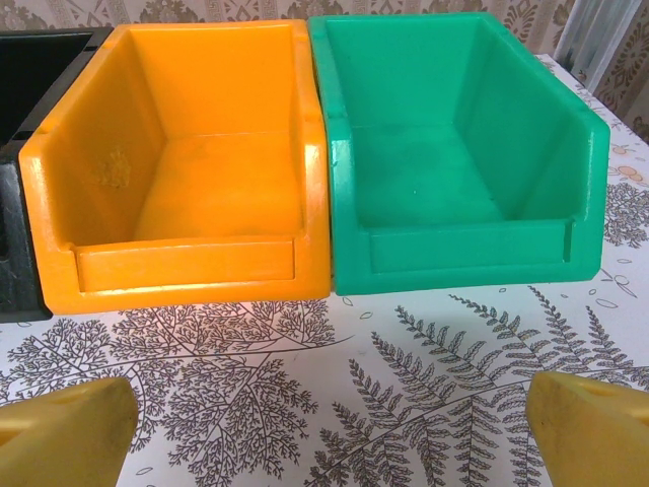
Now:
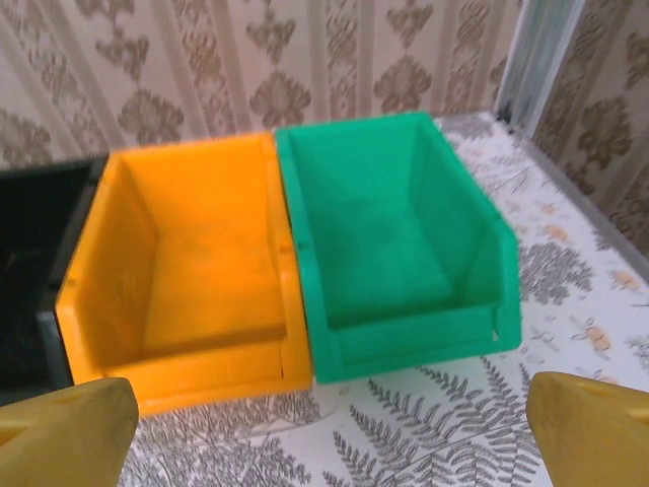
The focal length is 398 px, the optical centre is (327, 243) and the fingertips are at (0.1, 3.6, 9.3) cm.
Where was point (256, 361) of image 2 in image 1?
[262, 255]
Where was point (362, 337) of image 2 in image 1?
[398, 240]
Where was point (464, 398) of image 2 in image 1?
[516, 337]
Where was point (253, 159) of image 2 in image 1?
[280, 47]
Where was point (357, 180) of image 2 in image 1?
[399, 93]
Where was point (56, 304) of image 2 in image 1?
[20, 154]
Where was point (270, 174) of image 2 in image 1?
[299, 55]
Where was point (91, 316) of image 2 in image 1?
[64, 178]
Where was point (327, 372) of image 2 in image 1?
[350, 278]
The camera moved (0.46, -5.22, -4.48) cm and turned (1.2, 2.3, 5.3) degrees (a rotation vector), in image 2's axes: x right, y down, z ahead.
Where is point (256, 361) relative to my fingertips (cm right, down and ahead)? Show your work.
In image 1: (262, 255)
Lens distortion: small
Without the rotation = (262, 255) rotated by (-1.2, -2.3, -5.3) degrees = (247, 270)
Disparity in y = 270 - 361 = -91 px
Pixels from centre = 270 - 243 = 27 px
Depth = (focal length · move down - pixels from centre · move ahead) / disparity = (398 · (-5.22) - 27 · (-4.48)) / (-91) = (-2077.56 - (-120.96)) / (-91) = -1956.6 / (-91) = 21.5 cm
Right of the camera = (x - centre x) · depth / focal length = (256 - 327) · 21.5 / 398 = -3.8 cm
Down from the camera = (y - centre y) · depth / focal length = (361 - 243) · 21.5 / 398 = 6.4 cm
From the fingertips = (right, down, depth) - fingertips = (-3.8, 6.4, 21.5) - (0.1, 3.6, 9.3) = (-3.9, 2.8, 12.2) cm
Between the fingers? no
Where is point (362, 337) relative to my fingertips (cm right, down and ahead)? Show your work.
In image 1: (398, 240)
Lens distortion: small
Without the rotation = (398, 240) rotated by (-1.2, -2.3, -5.3) degrees = (381, 243)
Disparity in y = 243 - 337 = -94 px
Pixels from centre = 243 - 243 = 0 px
Depth = (focal length · move down - pixels from centre · move ahead) / disparity = (398 · (-5.22) - 0 · (-4.48)) / (-94) = (-2077.56 - 0) / (-94) = -2077.56 / (-94) = 22.1 cm
Right of the camera = (x - centre x) · depth / focal length = (362 - 327) · 22.1 / 398 = 1.9 cm
Down from the camera = (y - centre y) · depth / focal length = (337 - 243) · 22.1 / 398 = 5.2 cm
From the fingertips = (right, down, depth) - fingertips = (1.9, 5.2, 22.1) - (0.1, 3.6, 9.3) = (1.8, 1.6, 12.8) cm
Between the fingers? no
